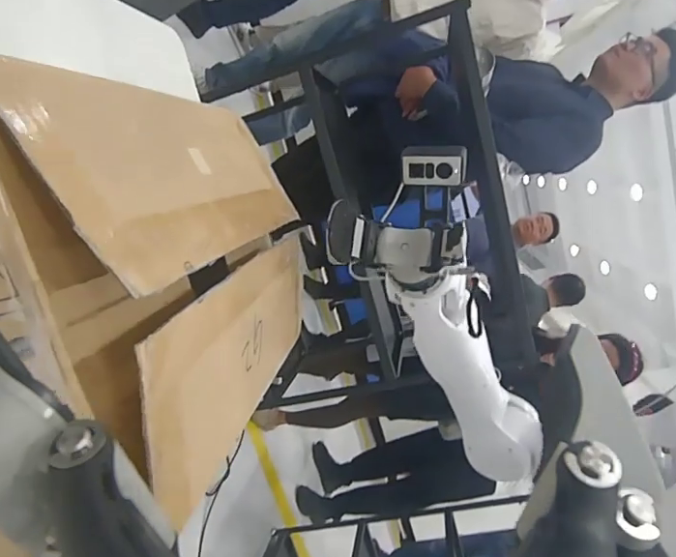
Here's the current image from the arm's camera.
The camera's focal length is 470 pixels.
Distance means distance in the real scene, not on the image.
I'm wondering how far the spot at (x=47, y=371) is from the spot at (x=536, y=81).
59.5 in
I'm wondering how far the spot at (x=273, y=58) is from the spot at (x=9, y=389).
78.3 in
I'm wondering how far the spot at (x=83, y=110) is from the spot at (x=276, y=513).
81.3 in
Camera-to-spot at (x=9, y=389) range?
3.1 in
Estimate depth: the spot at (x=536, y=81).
54.2 in
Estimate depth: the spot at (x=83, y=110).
8.7 in
